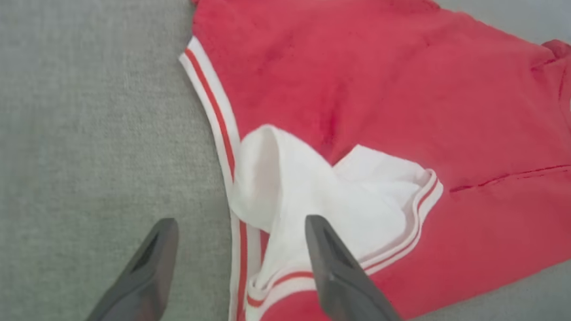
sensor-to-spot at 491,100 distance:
31 cm
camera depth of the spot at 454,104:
28 cm
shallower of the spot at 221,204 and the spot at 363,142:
the spot at 221,204
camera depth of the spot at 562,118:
37 cm
